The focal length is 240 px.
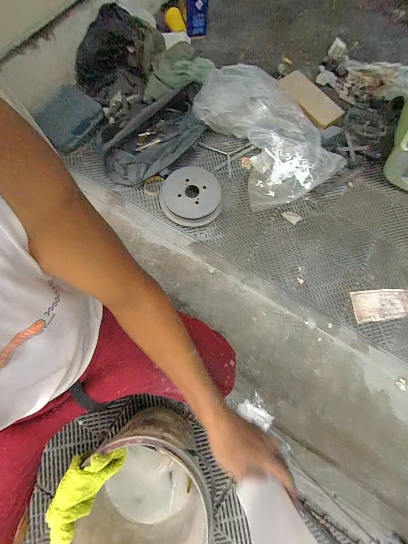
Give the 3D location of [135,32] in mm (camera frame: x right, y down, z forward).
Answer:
(-264, -921, 930)

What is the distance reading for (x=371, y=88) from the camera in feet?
3.68

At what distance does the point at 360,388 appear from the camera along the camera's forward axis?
0.82 meters

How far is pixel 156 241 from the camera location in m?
0.92

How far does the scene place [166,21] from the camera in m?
1.13

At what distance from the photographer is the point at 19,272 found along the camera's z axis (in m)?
0.21

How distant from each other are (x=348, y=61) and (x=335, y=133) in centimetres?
44.3

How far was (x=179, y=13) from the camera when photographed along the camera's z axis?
3.457 feet

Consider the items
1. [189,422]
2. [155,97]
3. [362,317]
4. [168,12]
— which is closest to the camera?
[189,422]

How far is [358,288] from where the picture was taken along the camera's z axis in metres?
0.89

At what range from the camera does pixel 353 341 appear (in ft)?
2.79

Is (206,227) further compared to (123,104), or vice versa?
(123,104)

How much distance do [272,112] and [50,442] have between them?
1.40 meters

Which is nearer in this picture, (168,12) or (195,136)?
(195,136)

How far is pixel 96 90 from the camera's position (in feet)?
3.42

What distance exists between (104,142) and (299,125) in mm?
776

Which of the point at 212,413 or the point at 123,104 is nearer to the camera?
the point at 212,413

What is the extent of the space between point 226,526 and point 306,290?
0.79m

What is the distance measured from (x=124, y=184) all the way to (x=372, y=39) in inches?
51.63

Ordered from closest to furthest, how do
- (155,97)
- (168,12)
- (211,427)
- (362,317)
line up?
(211,427) → (362,317) → (155,97) → (168,12)

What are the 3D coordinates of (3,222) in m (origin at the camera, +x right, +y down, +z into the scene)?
(-0.154, -0.038, 0.181)

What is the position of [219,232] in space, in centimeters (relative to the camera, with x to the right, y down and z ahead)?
(6.1, -15.0, 91.8)

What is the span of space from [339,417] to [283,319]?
1.198 feet
